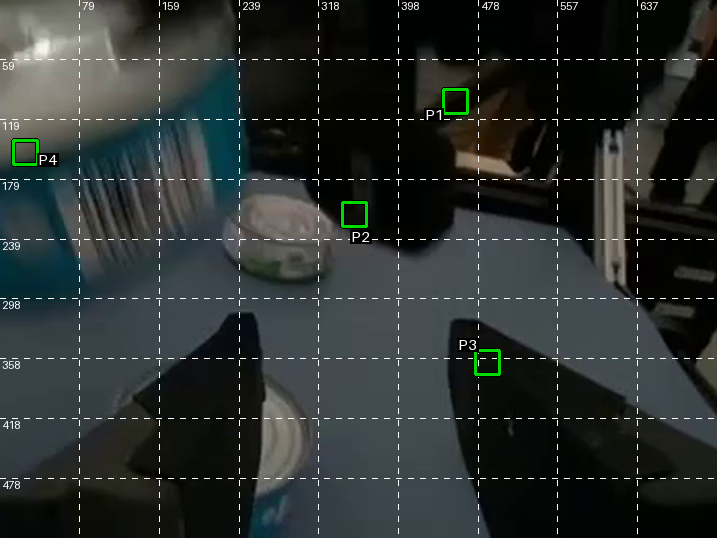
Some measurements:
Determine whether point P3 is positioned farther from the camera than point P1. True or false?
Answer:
false
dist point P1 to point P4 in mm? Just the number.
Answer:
567
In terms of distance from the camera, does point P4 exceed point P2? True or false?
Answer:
false
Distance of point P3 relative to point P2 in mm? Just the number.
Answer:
160
